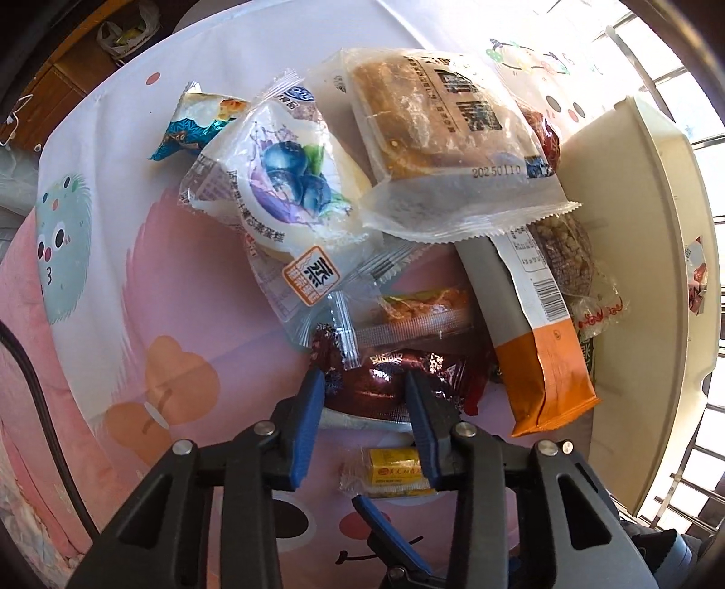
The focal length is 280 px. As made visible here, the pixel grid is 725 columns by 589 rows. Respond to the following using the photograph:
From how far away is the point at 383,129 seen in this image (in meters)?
0.091

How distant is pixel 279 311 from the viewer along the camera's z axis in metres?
0.116

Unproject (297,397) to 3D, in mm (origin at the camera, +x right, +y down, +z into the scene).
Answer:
(-24, 34, 98)

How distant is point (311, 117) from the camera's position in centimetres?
8.9

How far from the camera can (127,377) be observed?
0.397 ft

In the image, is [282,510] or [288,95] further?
[282,510]

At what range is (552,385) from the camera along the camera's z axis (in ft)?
0.294

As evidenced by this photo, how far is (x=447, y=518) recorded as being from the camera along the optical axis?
0.154 metres

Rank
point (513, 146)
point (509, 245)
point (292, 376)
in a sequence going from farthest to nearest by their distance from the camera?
1. point (292, 376)
2. point (509, 245)
3. point (513, 146)

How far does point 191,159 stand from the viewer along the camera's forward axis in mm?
119

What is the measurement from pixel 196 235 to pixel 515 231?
0.157m

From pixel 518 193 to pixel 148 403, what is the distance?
222 millimetres

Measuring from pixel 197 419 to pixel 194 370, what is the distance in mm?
30

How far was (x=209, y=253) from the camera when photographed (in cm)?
12.5

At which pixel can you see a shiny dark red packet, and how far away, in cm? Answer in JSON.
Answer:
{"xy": [390, 378], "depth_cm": 11.9}

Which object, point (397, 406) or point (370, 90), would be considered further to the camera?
point (397, 406)

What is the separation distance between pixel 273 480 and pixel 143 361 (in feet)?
0.384

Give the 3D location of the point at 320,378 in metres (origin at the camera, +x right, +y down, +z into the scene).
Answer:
(-0.017, 0.030, 0.112)
